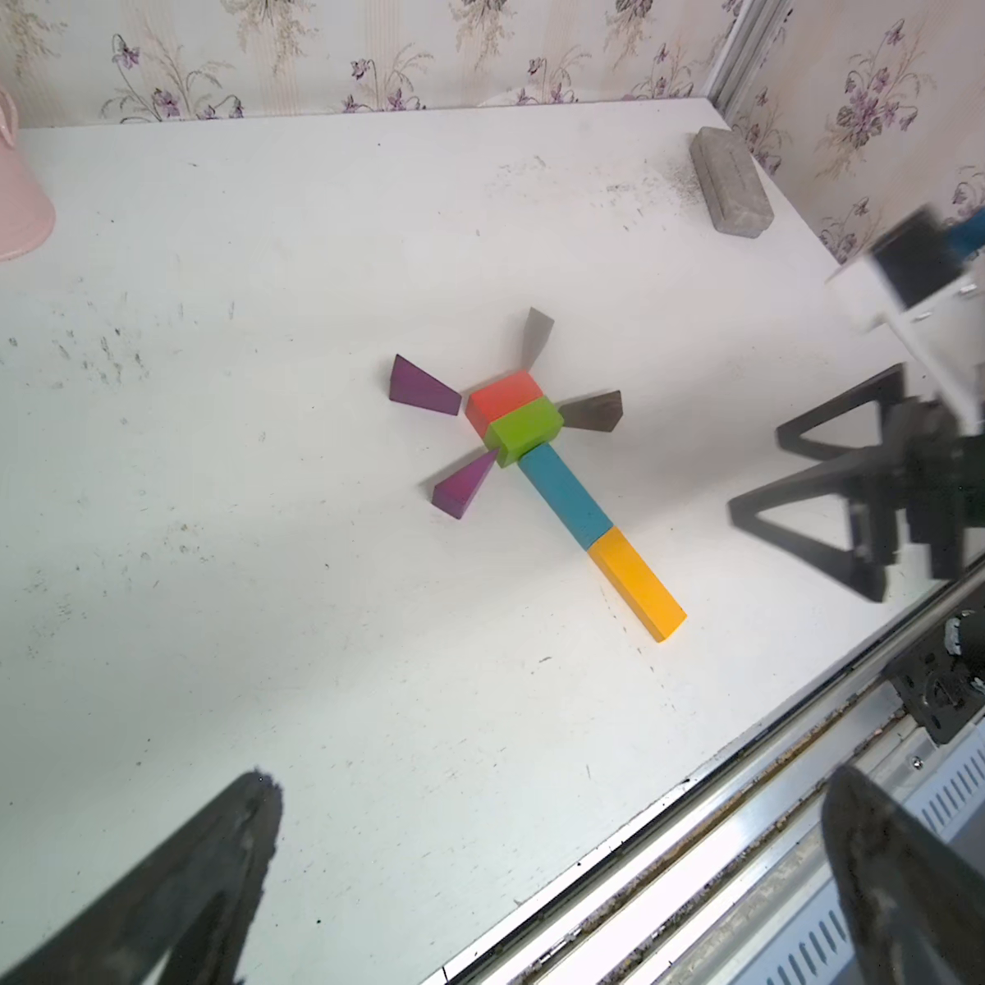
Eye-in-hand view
lateral move to align with the green brick - Left by 0.017 m.
the green brick distance along gripper axis - 0.373 m.
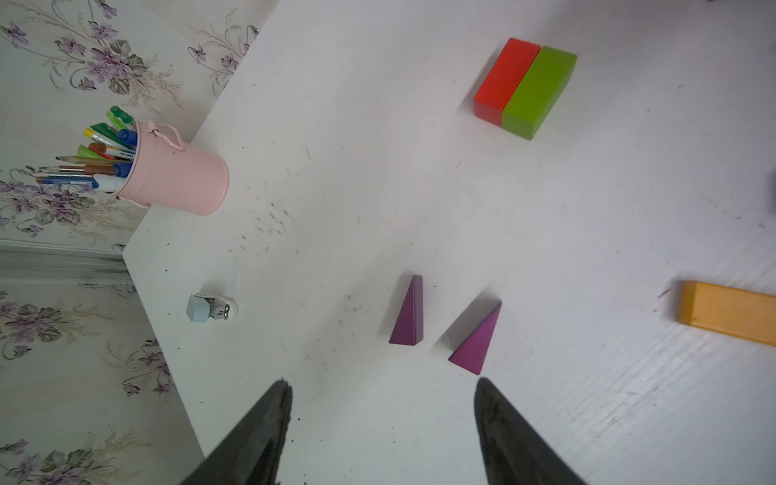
lateral move to align with the green brick - Right by 0.135 m.
the green brick distance along gripper axis - 0.195 m.
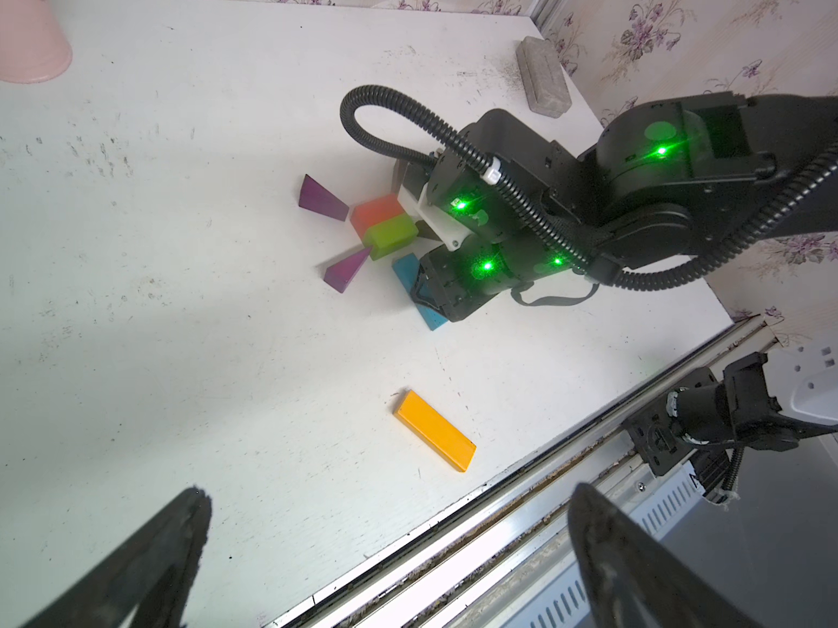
the green brick distance along gripper axis - 0.357 m.
